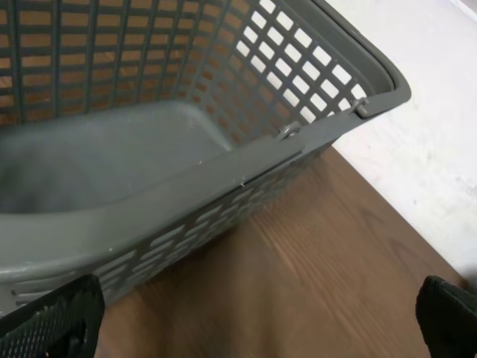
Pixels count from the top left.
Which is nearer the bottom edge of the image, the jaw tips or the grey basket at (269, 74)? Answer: the jaw tips
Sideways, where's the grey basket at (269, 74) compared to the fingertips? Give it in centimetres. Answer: 1.1 centimetres to the right
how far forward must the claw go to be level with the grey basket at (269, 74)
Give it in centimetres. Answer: 39.2 centimetres
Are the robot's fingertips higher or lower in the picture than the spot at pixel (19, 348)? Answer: higher
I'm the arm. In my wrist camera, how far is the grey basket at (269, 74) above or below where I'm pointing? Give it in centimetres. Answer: 0.7 centimetres up
